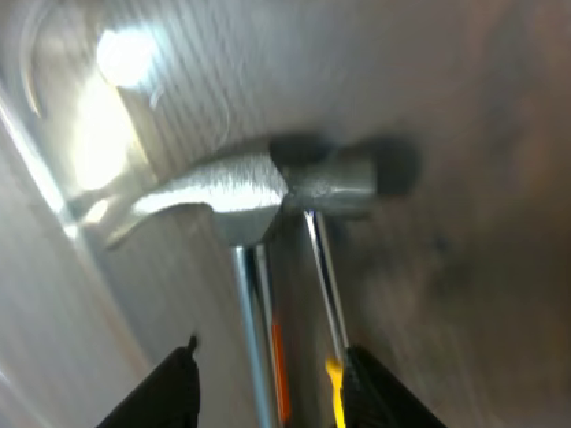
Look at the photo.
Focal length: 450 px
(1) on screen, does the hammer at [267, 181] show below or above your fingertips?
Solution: Above
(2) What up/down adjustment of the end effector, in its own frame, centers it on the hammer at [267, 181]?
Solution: 33 mm up
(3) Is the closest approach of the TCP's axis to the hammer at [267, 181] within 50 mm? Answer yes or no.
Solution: Yes
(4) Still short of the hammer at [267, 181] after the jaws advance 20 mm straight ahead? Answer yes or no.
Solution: Yes
